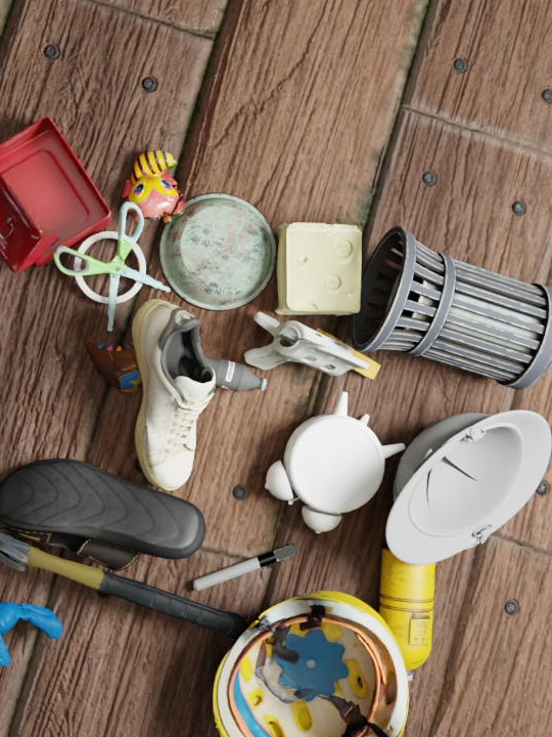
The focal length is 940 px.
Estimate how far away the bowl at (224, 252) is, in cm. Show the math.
Edges: (159, 252), (276, 252)
True size across the view: about 15.3 cm
Size in pixels = 276 - 159 = 117 px
Depth = focal length * true size / size in pixels = 940 * 15.3 / 117 = 122.9 cm
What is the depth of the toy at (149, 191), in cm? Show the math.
Edges: (152, 150), (152, 218)
True size across the view: about 8.9 cm
Size in pixels = 218 - 150 = 68 px
Depth = focal length * true size / size in pixels = 940 * 8.9 / 68 = 123.0 cm
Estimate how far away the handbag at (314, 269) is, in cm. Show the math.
Edges: (319, 223), (319, 315)
True size across the view: about 11.9 cm
Size in pixels = 315 - 223 = 92 px
Depth = focal length * true size / size in pixels = 940 * 11.9 / 92 = 121.6 cm
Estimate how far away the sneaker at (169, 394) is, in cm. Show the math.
Edges: (169, 302), (173, 491)
True size across the view: about 23.2 cm
Size in pixels = sqrt((173 - 169)^2 + (491 - 302)^2) = 189 px
Depth = focal length * true size / size in pixels = 940 * 23.2 / 189 = 115.4 cm
